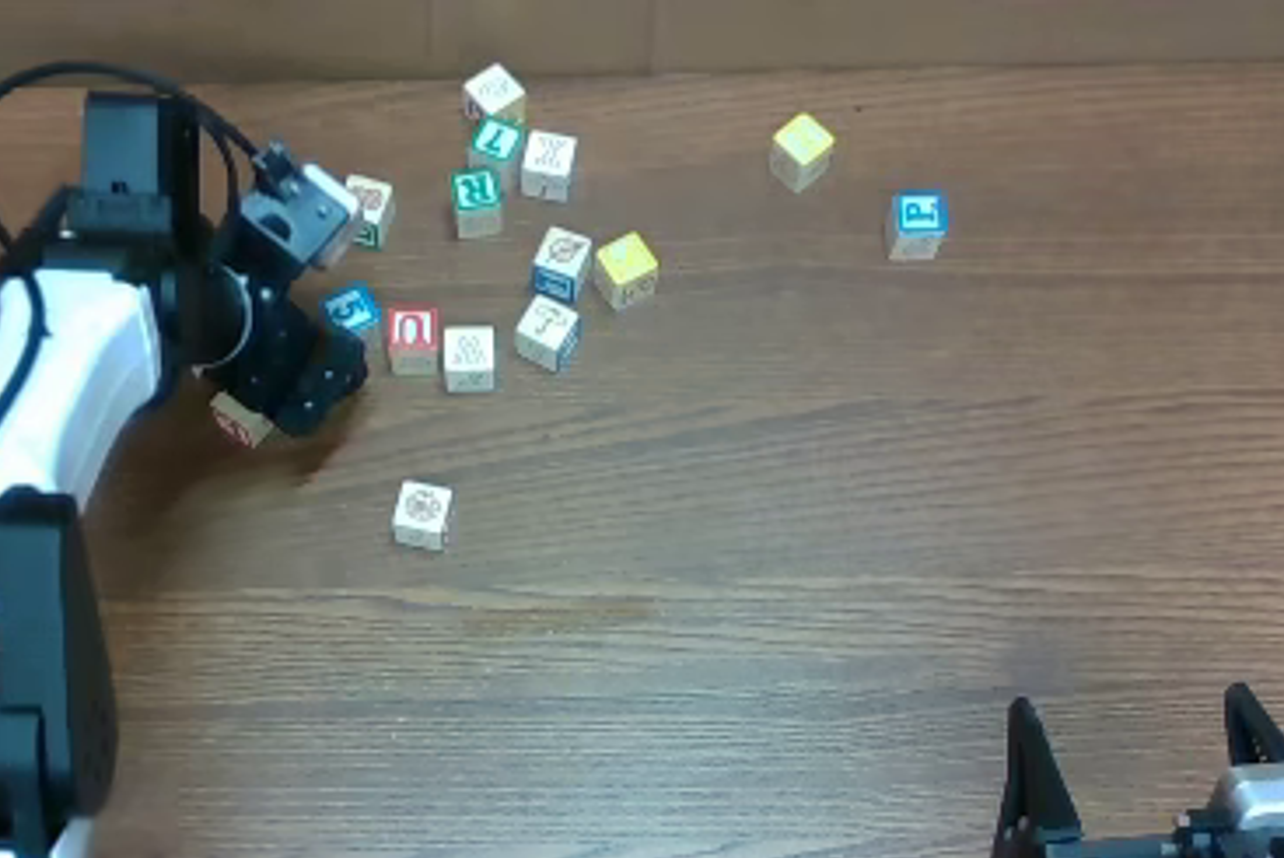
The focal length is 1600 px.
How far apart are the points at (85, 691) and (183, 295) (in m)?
0.25
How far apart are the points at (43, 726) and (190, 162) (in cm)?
36.5
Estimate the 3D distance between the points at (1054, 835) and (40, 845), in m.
0.42
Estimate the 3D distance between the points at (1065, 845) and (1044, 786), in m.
0.03
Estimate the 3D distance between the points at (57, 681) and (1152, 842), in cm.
45.6
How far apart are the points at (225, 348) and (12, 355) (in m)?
0.23
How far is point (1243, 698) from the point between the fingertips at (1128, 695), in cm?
5.0
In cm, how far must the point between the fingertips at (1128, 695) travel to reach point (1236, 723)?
5.1
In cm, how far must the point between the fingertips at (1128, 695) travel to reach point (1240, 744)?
5.6
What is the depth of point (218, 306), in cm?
85.0
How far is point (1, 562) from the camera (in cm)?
55.7
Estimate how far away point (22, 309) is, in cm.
68.6
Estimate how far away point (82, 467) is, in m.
0.64
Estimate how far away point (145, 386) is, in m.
0.72
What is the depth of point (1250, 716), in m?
0.73
